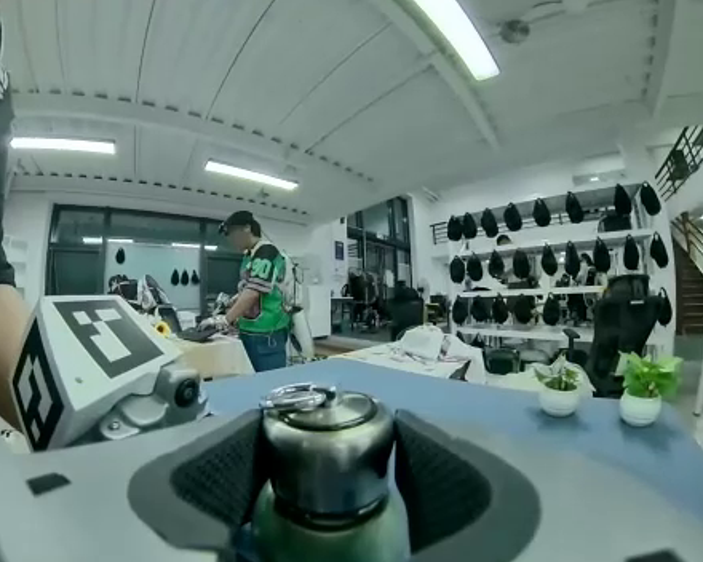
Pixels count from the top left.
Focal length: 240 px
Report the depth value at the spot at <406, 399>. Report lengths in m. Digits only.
0.4

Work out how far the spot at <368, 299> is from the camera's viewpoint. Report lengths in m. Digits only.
5.4

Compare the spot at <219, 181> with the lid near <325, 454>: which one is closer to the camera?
lid near <325, 454>

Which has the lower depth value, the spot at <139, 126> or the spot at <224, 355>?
spot at <224, 355>

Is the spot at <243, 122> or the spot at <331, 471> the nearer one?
spot at <331, 471>

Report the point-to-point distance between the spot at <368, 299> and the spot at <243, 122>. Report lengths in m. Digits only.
4.1

